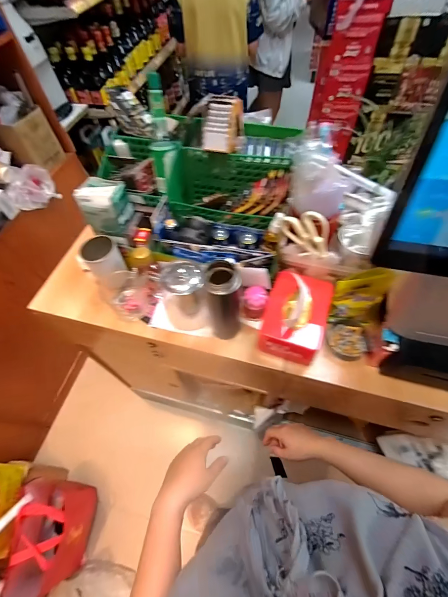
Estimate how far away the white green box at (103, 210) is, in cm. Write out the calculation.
Edge pixels: (77, 205), (133, 205)
Real size ≈ 11.9 cm
Size in the image = 133 - 77 = 56 px
Focal length ≈ 280 px
Depth = focal length × real size / size in the image = 280 × 11.9 / 56 = 59.5 cm
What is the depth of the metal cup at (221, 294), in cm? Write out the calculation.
Edge pixels: (221, 260), (229, 339)
Real size ≈ 14.8 cm
Size in the image = √((229 - 221)² + (339 - 260)²) = 79 px
Depth = focal length × real size / size in the image = 280 × 14.8 / 79 = 52.5 cm
